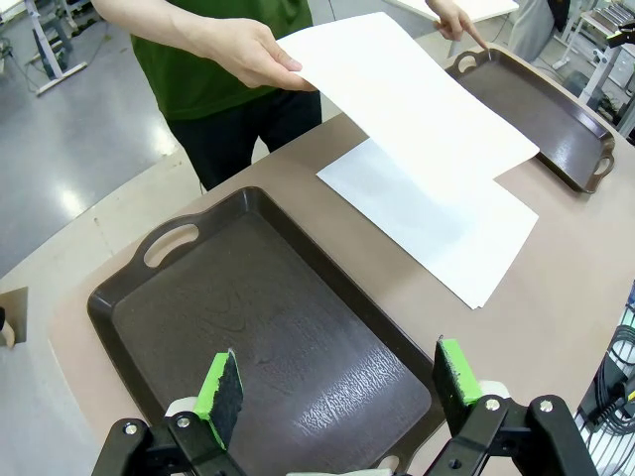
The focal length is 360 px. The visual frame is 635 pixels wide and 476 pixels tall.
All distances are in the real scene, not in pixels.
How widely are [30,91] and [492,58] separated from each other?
3161mm

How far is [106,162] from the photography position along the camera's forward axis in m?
1.680

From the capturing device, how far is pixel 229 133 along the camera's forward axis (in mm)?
749

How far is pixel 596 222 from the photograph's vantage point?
0.518 metres

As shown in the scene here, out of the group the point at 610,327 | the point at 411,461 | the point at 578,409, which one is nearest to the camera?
the point at 411,461

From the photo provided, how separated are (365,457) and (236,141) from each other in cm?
68.4

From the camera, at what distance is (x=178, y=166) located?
5.401ft

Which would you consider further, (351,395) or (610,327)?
(610,327)

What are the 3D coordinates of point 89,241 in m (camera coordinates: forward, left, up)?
(1.414, 1.038, 0.008)

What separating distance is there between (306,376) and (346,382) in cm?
4.6

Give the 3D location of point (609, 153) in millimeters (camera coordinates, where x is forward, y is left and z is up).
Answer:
(580, -640, 197)

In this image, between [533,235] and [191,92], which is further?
[191,92]

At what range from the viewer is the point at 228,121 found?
0.716 metres

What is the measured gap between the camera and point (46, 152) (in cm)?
171.3

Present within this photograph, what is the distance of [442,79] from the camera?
41.8cm

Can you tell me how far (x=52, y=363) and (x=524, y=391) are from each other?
154.8cm

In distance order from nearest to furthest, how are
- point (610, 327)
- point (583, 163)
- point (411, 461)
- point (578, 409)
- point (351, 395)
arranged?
point (411, 461) → point (351, 395) → point (610, 327) → point (578, 409) → point (583, 163)

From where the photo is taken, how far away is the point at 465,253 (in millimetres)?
476

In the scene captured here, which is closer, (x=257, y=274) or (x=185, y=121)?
(x=257, y=274)

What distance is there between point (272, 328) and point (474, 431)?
13.72 inches

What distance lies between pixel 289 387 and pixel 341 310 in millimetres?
110

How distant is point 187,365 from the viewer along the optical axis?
382mm

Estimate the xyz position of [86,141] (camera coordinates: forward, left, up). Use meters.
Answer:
(1.759, 1.361, 0.603)
